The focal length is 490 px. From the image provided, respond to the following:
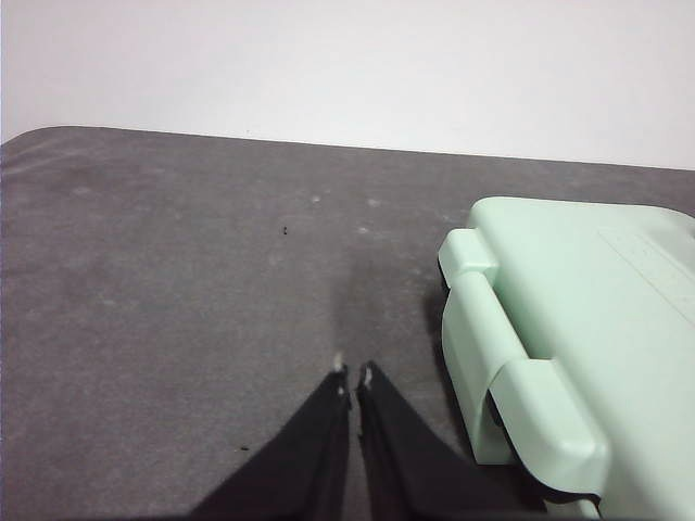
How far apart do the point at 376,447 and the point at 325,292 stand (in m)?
0.288

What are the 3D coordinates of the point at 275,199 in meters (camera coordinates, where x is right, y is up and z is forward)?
(-0.085, 0.066, 0.522)

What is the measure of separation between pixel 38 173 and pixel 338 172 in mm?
324

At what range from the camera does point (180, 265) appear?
392 mm

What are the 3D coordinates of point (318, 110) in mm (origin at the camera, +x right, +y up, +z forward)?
(-50, 206, 672)

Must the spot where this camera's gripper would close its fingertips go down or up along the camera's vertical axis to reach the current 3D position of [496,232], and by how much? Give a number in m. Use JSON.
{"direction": "up", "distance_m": 0.047}

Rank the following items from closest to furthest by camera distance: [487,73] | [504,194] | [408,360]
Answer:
[408,360]
[504,194]
[487,73]

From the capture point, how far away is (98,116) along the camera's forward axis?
65.4cm

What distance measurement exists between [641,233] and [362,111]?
1.454 ft

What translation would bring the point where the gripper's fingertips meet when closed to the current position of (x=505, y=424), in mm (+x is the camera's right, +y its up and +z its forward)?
(62, -39, 84)

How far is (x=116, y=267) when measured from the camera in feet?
1.249

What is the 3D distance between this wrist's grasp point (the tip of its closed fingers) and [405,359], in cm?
20.5

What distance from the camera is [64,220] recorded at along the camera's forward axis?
0.436 meters

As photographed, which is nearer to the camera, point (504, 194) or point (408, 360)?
point (408, 360)

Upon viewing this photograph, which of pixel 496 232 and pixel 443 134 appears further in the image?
pixel 443 134

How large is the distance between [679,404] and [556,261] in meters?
0.105

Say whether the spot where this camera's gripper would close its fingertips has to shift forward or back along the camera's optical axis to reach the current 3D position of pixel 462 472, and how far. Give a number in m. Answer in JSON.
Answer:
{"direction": "back", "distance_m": 0.048}

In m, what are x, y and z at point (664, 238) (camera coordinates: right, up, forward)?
(0.194, 0.014, 0.312)

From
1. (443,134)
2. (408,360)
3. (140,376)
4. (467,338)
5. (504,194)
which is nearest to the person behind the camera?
(467,338)

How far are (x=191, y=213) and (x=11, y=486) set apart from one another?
0.952 ft

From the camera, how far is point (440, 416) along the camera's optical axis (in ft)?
0.931

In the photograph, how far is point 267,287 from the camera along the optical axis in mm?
379

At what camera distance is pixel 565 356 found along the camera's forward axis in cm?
21.1

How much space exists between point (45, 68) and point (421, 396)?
624 millimetres

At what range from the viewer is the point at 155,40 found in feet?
2.004

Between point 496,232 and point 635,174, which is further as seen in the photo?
point 635,174

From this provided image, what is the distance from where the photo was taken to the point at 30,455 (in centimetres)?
23.8
